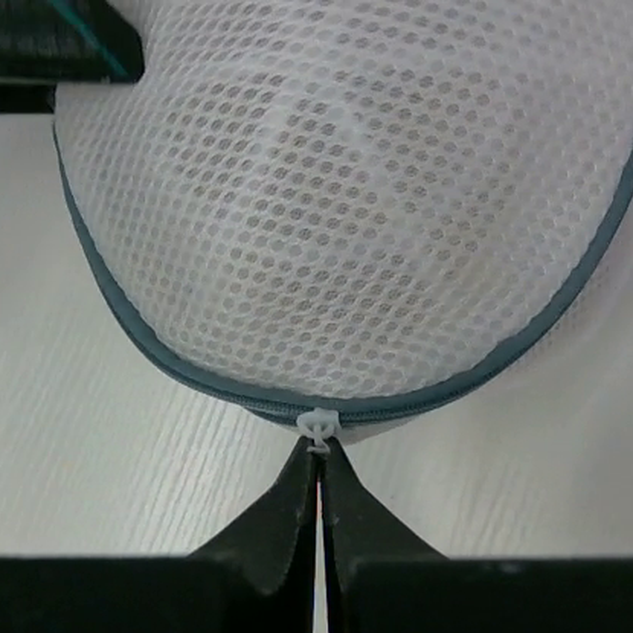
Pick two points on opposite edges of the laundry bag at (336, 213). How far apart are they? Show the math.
True size: about 14.2 cm
Endpoints: (72, 213), (623, 213)
Apparent size = 623 - 72 = 551 px
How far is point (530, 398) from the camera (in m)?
0.255
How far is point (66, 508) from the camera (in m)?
0.277
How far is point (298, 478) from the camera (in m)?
0.115
